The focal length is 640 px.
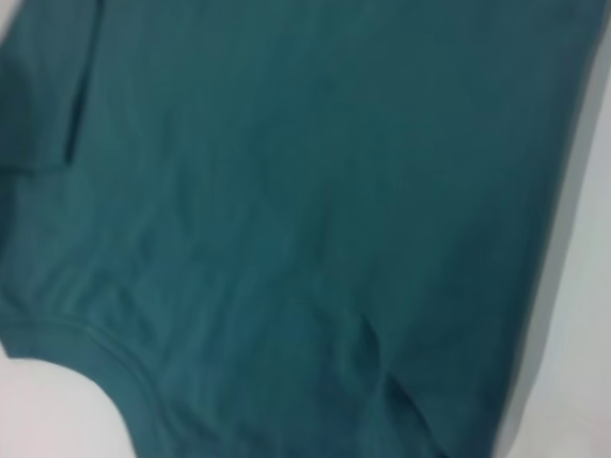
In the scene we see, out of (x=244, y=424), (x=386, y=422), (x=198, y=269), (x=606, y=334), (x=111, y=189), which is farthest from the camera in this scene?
(x=111, y=189)

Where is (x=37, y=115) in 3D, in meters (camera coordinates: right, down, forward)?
(-0.192, -0.081, 0.469)

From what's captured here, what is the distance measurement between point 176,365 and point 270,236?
0.082m

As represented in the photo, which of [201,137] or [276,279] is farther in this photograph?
[201,137]

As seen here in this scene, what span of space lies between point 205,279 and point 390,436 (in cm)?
12.7

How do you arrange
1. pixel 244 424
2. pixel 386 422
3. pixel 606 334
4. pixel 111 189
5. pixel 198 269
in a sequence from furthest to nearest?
1. pixel 111 189
2. pixel 198 269
3. pixel 244 424
4. pixel 386 422
5. pixel 606 334

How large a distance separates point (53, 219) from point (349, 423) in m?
0.258

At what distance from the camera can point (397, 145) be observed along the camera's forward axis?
28.0cm

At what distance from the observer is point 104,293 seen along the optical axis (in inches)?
14.70

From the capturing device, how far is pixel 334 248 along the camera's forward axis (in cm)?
28.6

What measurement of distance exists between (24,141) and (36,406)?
0.629ft

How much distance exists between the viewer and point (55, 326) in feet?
1.290

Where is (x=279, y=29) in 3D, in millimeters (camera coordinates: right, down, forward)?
(-14, -107, 350)

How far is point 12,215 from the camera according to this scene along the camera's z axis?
45.6 cm

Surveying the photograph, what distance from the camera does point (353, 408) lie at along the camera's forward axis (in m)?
0.263

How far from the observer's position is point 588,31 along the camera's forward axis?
245 millimetres

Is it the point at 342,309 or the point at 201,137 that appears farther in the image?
the point at 201,137

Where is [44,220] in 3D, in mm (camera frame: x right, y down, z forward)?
(-173, -6, 431)

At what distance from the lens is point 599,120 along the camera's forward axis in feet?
0.769

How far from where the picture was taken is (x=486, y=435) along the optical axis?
0.230 meters

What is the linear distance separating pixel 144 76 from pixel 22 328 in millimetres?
178

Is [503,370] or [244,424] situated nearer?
[503,370]

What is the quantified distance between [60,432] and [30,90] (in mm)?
255
